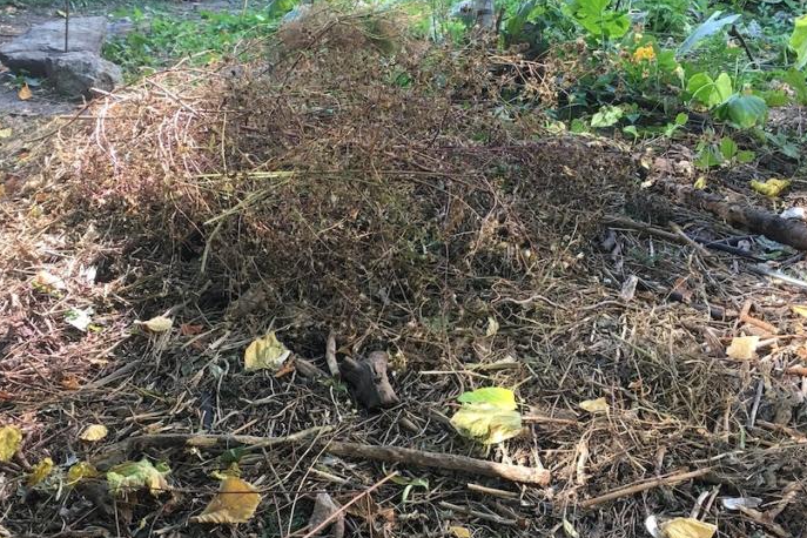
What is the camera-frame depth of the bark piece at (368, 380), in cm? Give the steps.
Edges: (370, 352), (384, 409)
True size across the line of sight: about 15.0 cm
Apparent size = sqrt((384 - 370)^2 + (409 - 352)^2) = 59 px
Focal length: about 980 px
Distance from the camera = focal length * true size / apparent size = 980 * 15.0 / 59 = 249.2 cm
